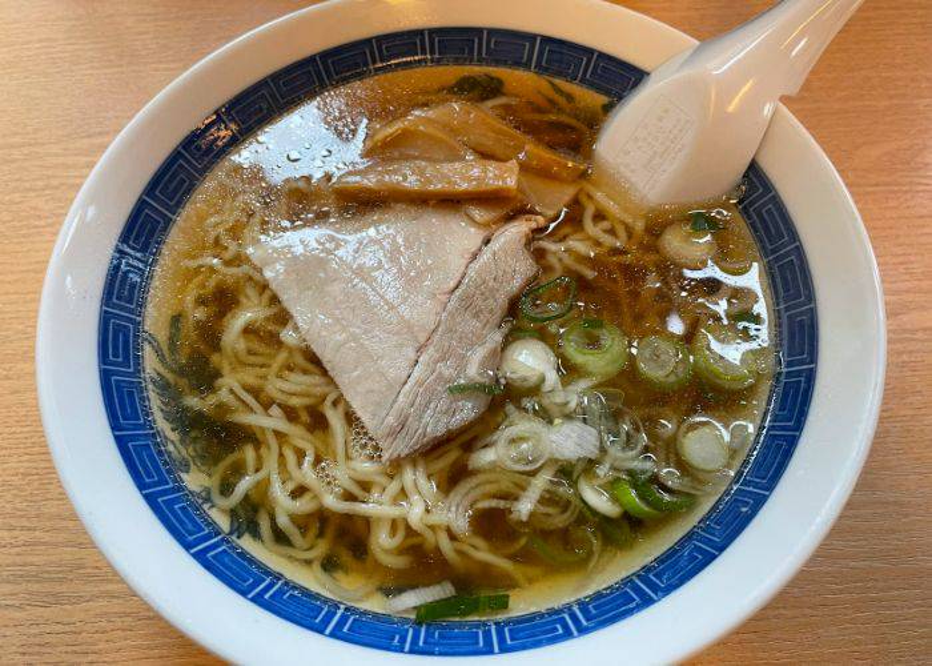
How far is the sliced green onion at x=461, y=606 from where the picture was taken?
Around 21.4 centimeters.
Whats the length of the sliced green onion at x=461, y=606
Around 2.2 centimeters.
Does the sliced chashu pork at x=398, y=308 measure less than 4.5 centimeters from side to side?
No.
